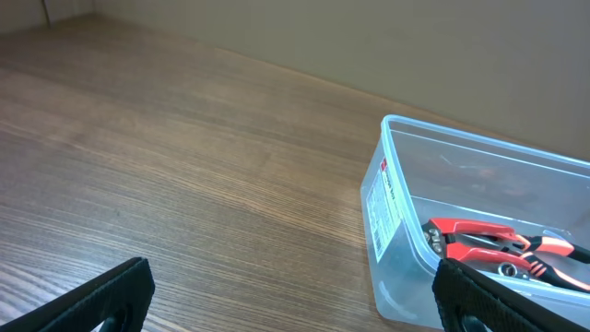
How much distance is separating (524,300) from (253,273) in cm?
22.0

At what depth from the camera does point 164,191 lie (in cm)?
30.3

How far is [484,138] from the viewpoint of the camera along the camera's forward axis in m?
0.334

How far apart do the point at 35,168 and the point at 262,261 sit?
24.1cm

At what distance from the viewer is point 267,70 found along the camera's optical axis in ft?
1.918

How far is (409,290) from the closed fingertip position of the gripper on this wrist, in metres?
0.168

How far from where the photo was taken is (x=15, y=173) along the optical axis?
0.920 feet

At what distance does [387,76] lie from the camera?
58.3 cm

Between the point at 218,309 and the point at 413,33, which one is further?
the point at 413,33

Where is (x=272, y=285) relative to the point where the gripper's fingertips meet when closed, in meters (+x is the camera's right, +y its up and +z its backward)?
(-0.019, -0.067, -0.157)

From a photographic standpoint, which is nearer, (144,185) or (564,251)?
(144,185)

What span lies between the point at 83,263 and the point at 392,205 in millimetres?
251

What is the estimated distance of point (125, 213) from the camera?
0.898 ft

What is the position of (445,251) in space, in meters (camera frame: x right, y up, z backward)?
(0.157, -0.088, -0.311)

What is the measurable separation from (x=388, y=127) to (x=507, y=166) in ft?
0.561

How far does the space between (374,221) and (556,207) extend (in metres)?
0.273

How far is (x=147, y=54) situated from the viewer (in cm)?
52.4

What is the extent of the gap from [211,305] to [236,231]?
2.85 inches

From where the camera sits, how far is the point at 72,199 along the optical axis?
0.272 m

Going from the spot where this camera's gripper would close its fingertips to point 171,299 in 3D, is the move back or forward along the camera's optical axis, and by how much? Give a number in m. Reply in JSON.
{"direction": "forward", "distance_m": 0.132}

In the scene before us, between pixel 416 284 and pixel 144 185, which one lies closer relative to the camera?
pixel 416 284

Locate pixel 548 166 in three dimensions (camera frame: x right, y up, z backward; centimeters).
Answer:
(29.5, 0.0, -34.6)

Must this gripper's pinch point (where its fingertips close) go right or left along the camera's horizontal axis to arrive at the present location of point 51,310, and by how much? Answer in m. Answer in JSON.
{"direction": "left", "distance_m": 0.050}

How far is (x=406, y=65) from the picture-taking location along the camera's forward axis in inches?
22.26

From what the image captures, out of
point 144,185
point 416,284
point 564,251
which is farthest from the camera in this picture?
point 564,251

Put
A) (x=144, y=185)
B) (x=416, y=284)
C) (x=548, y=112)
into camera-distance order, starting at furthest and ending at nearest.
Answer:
(x=548, y=112) → (x=144, y=185) → (x=416, y=284)

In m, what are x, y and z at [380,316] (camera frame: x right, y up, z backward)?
(0.072, -0.127, -0.252)
